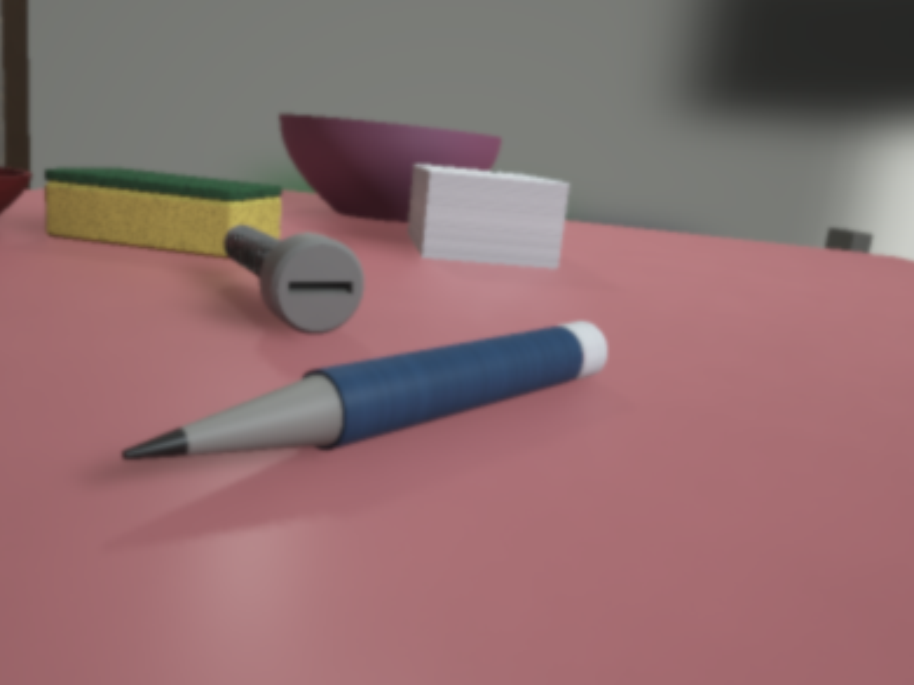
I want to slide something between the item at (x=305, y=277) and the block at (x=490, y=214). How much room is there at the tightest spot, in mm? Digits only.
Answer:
129
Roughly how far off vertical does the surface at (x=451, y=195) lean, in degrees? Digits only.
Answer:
0
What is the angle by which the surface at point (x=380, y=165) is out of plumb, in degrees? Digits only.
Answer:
29
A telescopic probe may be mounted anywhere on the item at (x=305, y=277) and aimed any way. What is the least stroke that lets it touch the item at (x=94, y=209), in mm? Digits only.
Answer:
49
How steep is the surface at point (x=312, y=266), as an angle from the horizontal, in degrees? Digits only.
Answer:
90
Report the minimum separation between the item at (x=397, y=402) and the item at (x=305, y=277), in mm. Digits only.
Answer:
57
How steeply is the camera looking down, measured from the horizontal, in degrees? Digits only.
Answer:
15
